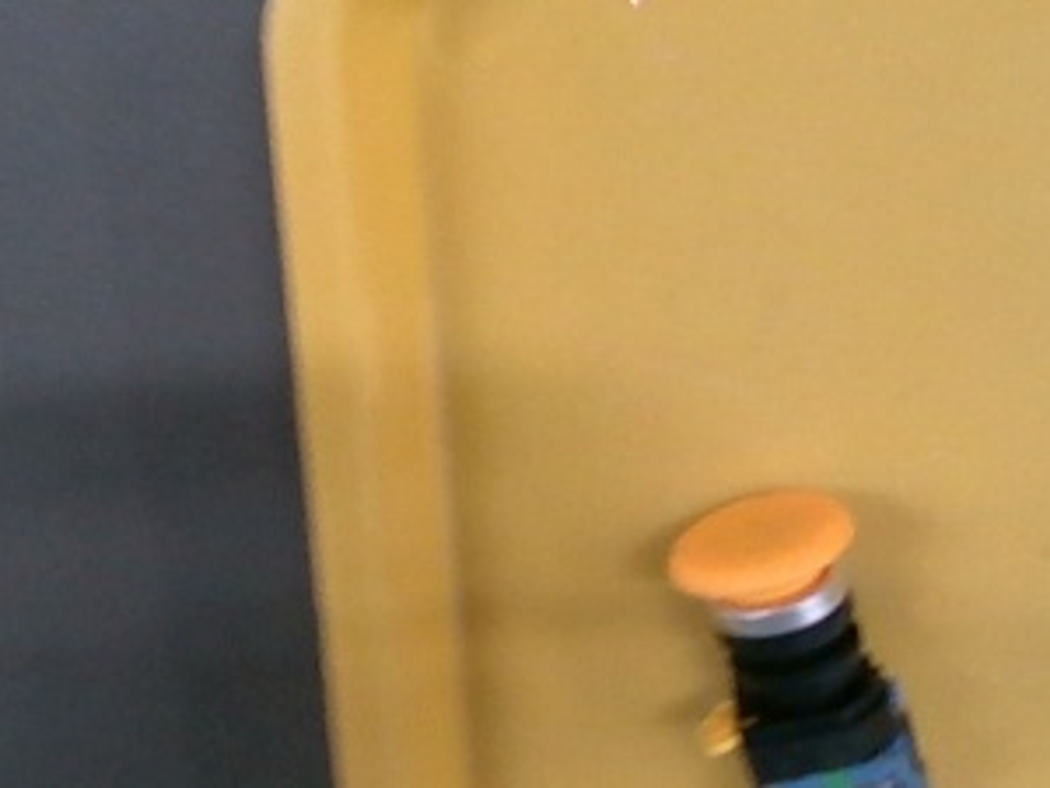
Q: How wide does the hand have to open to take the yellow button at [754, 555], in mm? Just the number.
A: 35
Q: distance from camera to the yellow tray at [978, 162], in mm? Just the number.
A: 274
